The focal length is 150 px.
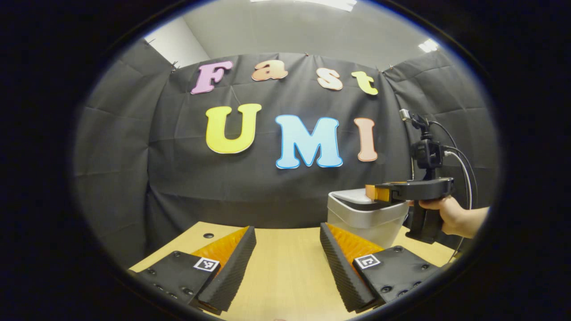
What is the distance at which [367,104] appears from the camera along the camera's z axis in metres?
0.804

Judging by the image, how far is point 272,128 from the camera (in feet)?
2.476

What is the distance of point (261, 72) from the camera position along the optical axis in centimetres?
80.0

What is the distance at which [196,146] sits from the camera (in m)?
0.732

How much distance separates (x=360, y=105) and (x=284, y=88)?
0.528 metres

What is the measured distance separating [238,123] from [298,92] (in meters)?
0.425

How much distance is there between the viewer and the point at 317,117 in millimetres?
786

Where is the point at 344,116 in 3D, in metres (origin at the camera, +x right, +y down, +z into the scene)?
(0.386, -0.342, 0.789)

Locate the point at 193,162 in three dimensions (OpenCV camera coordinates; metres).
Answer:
(-0.532, -0.012, 0.728)

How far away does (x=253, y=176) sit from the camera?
2.432ft

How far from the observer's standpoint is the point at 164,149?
72.3cm

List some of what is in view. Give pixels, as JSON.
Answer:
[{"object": "lid", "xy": [345, 195]}, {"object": "wooden table", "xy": [285, 276]}, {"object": "pale grey desktop bin", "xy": [362, 219]}]

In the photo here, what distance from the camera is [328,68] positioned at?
31.95 inches

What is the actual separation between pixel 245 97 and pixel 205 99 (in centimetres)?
28.0

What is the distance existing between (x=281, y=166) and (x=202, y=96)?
0.756 metres
